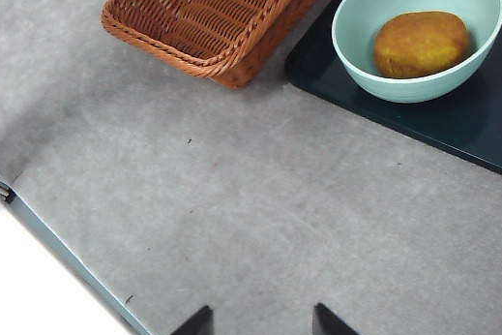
Q: If the wrist camera were remounted upside down, on which side of the brownish-orange fruit would the gripper show up in its photos, left or right?
A: right
Q: From the camera's view, which way should the gripper move to get away from the brownish-orange fruit: left or right?
A: left
